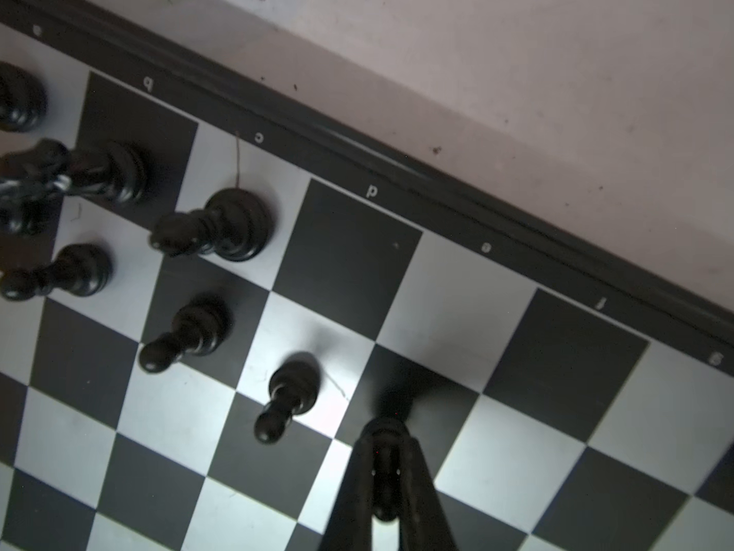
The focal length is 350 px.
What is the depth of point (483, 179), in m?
0.12
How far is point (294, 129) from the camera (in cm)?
9.7
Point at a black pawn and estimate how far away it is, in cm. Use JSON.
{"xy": [81, 270], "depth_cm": 10.6}
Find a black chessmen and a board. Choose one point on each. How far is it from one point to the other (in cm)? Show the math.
Black chessmen: pixel (294, 384), depth ≈ 10.4 cm
Board: pixel (586, 390), depth ≈ 10.3 cm
Difference in the image plane ≈ 8.8 cm
Depth difference = 10.4 − 10.3 = 0.1 cm
Total distance = √(difference in the image plane² + depth difference²) = √(8.8² + 0.1²) = 8.8 cm
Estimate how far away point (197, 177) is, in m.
0.10
